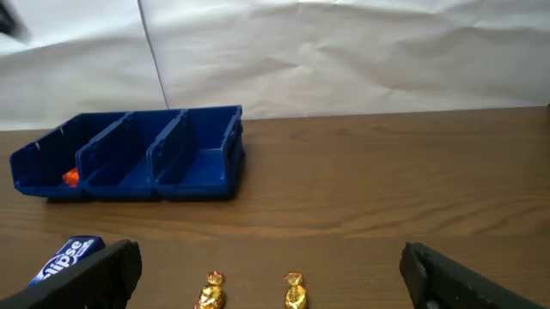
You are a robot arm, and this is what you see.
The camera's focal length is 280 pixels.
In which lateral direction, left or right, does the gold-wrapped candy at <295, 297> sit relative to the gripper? Pretty sure it's right.
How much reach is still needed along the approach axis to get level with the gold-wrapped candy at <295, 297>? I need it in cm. Roughly 8.6 centimeters.
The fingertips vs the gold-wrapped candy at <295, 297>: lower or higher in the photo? The fingertips are higher in the photo.
